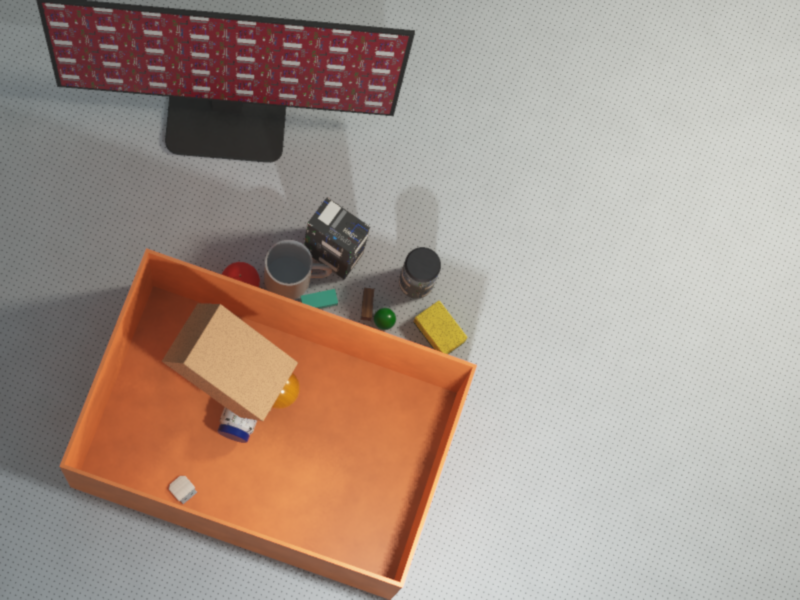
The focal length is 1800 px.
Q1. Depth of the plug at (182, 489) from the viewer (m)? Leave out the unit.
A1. 3.18

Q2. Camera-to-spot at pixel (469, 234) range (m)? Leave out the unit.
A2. 3.36

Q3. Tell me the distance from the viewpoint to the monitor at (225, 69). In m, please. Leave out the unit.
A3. 3.14

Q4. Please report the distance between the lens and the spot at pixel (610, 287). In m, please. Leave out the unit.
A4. 3.36

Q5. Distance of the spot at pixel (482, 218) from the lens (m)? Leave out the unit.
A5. 3.37

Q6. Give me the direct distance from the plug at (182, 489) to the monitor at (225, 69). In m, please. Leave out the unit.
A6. 0.74

